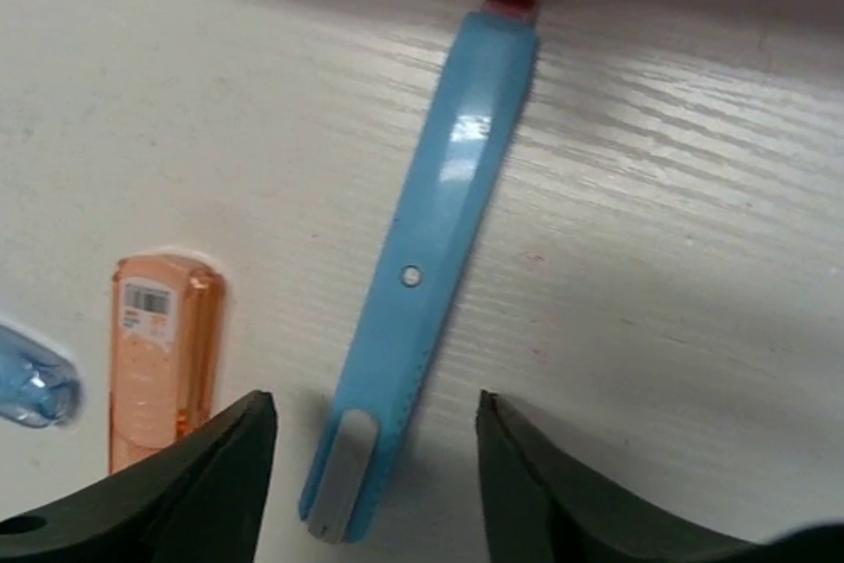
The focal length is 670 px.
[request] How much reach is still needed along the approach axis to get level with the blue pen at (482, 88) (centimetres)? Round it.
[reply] Approximately 5 cm
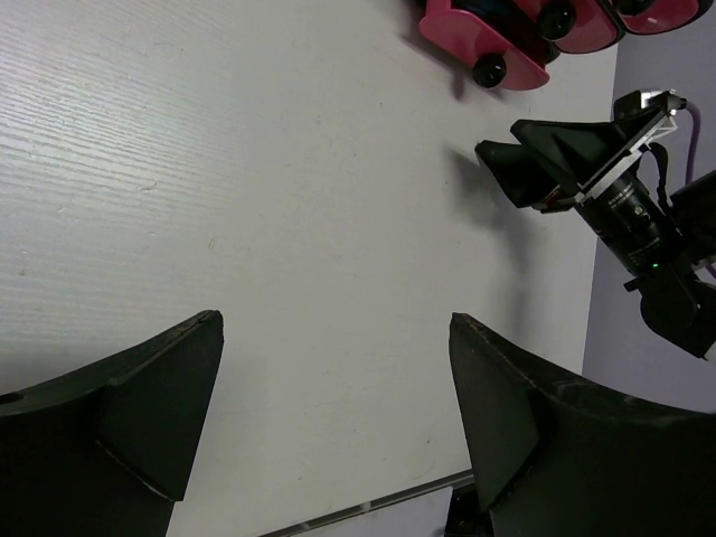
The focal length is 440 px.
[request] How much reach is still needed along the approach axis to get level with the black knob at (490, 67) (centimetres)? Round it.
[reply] Approximately 32 cm
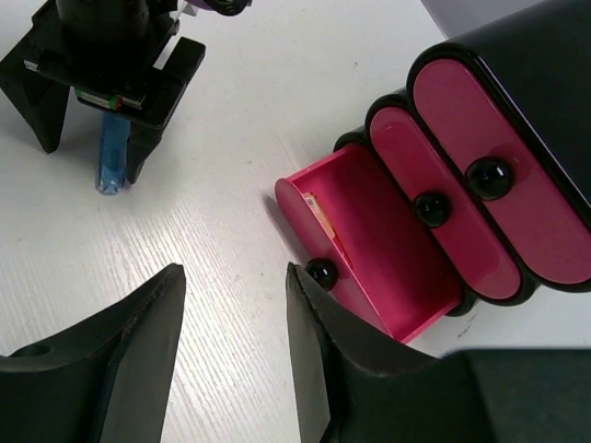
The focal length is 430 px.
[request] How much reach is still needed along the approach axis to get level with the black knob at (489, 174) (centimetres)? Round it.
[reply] Approximately 12 cm
